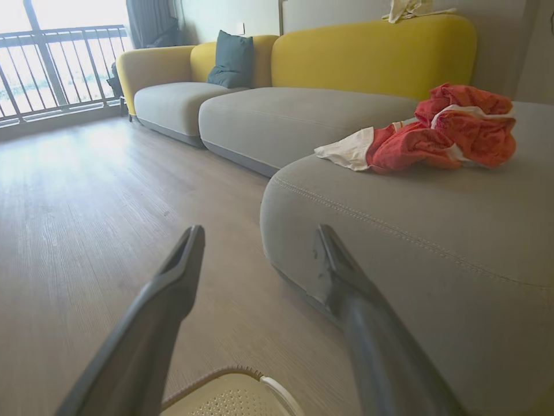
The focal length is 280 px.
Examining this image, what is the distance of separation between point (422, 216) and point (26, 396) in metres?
0.85

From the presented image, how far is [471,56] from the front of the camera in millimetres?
1142

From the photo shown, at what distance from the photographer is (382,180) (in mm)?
514

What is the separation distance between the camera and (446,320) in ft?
1.26

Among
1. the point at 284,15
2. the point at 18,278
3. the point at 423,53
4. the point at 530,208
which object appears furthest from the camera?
the point at 284,15

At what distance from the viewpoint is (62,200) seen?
52.28 inches

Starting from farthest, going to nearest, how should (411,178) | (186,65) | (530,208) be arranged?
(186,65), (411,178), (530,208)

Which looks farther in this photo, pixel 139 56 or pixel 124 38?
pixel 124 38

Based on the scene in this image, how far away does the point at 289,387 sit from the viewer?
1.846 feet

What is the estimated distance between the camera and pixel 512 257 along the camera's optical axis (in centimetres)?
35.3

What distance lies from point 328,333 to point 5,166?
7.875 feet

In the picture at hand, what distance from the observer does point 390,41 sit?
119.5 centimetres

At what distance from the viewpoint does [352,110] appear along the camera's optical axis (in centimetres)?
103.4

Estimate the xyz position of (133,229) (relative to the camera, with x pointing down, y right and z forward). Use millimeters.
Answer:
(85, -560, 1080)

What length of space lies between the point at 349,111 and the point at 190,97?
43.31 inches

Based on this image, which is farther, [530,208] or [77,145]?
[77,145]

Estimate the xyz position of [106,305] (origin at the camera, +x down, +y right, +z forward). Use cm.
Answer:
(26.8, -46.9, 76.1)

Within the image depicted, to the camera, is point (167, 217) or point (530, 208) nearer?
point (530, 208)

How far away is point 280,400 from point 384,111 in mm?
957

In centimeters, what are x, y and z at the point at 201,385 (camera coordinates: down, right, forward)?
(26.8, -11.4, 42.6)

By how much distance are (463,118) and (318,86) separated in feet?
3.86

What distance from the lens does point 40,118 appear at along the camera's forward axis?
265.2 centimetres

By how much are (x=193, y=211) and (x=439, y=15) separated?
1.27 m
